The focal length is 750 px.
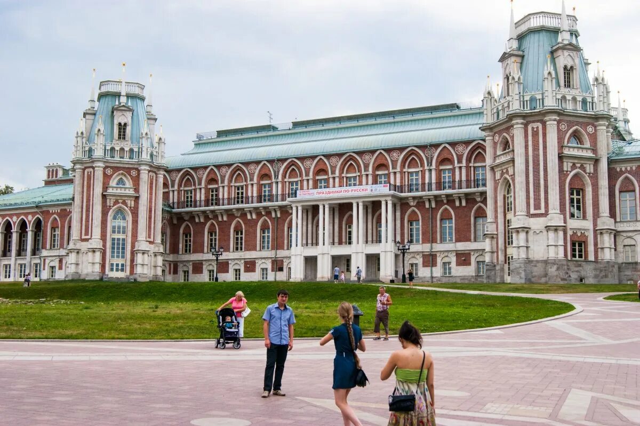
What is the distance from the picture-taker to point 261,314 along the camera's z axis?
30.5 metres

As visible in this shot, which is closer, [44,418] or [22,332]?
[44,418]

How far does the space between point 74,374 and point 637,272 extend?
153ft

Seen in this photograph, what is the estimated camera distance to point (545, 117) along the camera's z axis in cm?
5347

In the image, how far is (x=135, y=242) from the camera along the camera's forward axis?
2576 inches

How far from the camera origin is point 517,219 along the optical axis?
53094mm

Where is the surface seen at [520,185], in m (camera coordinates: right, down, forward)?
(14.26, -1.93, 53.38)

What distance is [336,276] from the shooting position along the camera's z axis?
59.5 m

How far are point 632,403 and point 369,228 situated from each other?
174 feet

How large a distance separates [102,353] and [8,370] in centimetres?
403

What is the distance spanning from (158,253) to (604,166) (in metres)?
38.0

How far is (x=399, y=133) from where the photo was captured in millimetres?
69000

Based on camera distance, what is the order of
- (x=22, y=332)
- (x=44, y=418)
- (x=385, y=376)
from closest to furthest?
(x=385, y=376)
(x=44, y=418)
(x=22, y=332)

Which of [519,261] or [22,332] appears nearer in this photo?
[22,332]

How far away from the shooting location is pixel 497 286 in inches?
1892

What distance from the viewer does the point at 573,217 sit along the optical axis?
53156 millimetres

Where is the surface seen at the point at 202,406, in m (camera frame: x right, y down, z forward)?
(-1.88, 3.10, 12.05)

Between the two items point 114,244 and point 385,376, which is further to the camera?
point 114,244

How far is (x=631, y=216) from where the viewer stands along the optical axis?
54500 millimetres

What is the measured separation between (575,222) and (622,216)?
4454mm

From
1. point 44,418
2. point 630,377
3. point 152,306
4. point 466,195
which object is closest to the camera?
point 44,418

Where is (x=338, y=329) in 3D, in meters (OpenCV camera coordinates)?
(0.26, 1.66, 10.69)

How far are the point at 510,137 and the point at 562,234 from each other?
8360mm
